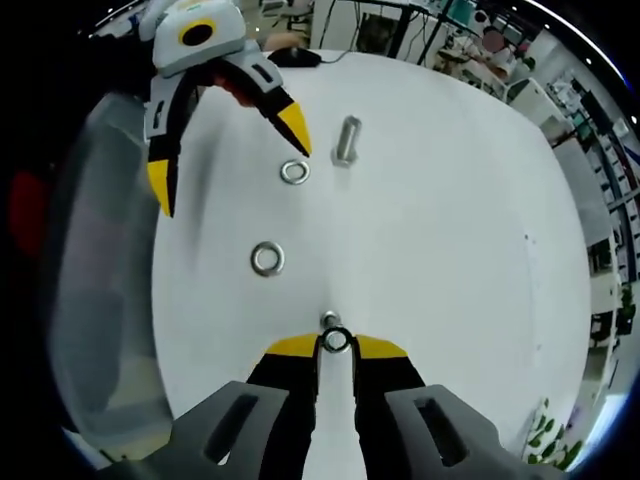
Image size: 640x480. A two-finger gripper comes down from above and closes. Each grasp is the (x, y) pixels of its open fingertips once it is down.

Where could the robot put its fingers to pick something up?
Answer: [[325, 133], [370, 147]]

